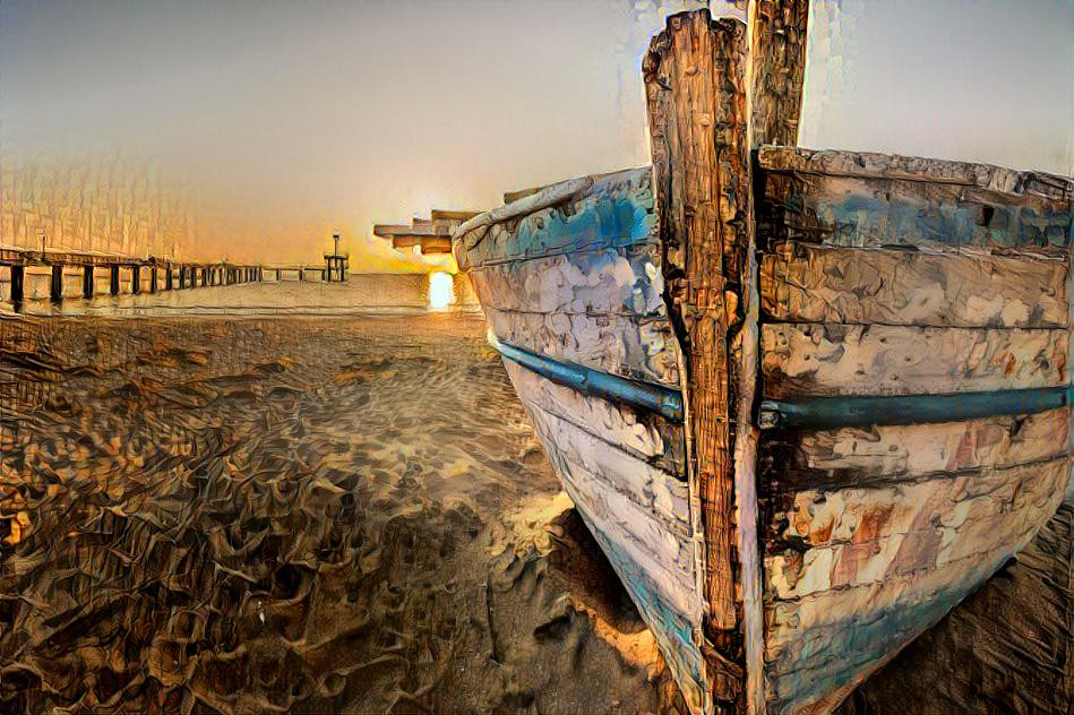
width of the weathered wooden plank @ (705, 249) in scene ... 0.175 m
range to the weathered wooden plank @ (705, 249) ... 1.186 m
